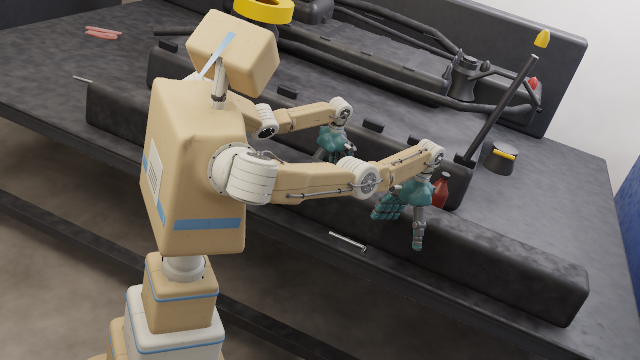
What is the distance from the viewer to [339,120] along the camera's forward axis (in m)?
2.114

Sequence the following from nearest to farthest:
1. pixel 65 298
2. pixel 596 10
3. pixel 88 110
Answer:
1. pixel 88 110
2. pixel 65 298
3. pixel 596 10

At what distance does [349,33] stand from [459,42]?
76.2cm

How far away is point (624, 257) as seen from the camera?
2459 millimetres

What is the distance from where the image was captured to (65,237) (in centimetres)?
253.2

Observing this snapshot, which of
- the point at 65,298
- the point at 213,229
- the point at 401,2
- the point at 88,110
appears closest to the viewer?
the point at 213,229

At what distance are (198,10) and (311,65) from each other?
1.359 meters

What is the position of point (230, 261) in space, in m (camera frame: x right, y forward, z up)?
(-0.470, 3.005, -0.428)

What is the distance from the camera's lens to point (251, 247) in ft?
10.327

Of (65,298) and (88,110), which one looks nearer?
(88,110)

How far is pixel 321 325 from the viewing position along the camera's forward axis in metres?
2.770

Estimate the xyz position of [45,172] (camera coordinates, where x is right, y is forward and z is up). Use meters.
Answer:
(-1.565, 3.264, 0.043)

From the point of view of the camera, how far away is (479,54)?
131.51 inches

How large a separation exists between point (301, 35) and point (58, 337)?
1752mm

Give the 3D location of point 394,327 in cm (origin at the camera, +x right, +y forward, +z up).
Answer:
(37.6, 288.6, -74.4)

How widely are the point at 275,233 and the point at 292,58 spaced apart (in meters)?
1.185

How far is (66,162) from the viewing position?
3399 millimetres

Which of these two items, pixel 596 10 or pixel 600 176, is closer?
pixel 600 176

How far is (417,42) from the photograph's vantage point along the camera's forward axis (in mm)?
3058

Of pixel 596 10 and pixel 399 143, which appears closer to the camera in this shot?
pixel 399 143

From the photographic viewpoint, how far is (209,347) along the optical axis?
1.723 metres

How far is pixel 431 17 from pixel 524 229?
1.488 metres

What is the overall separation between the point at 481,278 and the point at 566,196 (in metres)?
1.152
